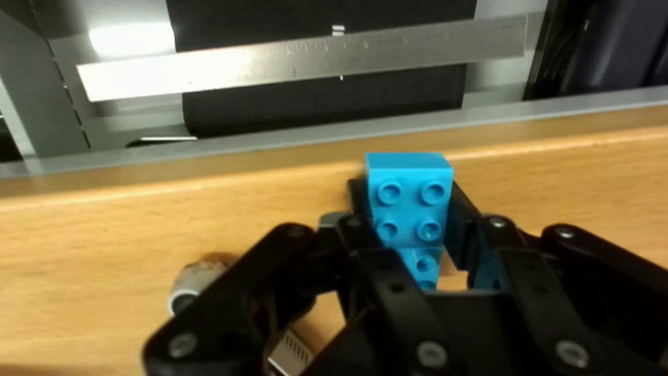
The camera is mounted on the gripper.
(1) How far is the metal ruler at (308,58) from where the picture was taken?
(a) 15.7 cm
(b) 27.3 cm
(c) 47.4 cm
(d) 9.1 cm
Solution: (b)
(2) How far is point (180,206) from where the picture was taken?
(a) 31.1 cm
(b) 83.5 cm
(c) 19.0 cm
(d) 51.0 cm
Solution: (c)
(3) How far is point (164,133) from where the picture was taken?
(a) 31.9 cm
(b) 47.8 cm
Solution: (a)
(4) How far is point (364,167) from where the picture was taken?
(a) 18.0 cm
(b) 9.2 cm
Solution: (a)
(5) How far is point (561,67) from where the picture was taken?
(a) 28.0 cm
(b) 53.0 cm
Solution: (a)
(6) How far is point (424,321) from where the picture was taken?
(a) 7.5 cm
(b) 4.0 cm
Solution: (a)
